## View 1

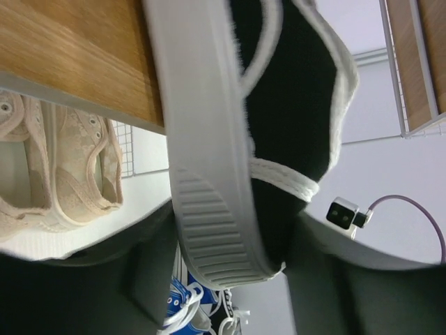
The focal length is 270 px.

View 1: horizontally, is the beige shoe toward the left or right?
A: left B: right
A: left
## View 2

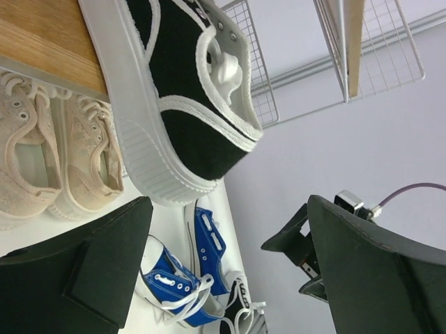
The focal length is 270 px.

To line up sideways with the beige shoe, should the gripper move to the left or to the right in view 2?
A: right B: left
B: left
